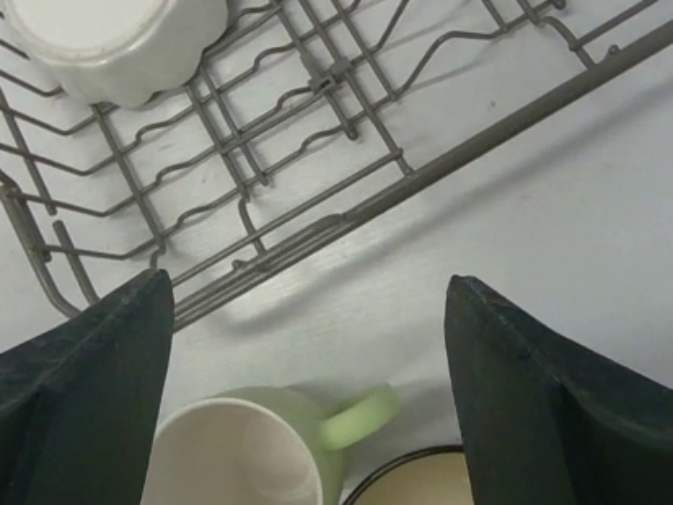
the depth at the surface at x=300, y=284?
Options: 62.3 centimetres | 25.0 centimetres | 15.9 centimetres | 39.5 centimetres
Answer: 39.5 centimetres
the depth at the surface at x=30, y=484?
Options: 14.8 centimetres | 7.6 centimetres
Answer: 7.6 centimetres
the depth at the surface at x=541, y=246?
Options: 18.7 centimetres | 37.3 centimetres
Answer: 37.3 centimetres
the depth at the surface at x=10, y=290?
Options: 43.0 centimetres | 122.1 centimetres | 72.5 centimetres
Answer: 43.0 centimetres
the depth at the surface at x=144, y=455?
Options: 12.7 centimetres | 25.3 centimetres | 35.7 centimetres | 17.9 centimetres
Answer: 12.7 centimetres
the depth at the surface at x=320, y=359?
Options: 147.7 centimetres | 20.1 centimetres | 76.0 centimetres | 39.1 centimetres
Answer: 39.1 centimetres
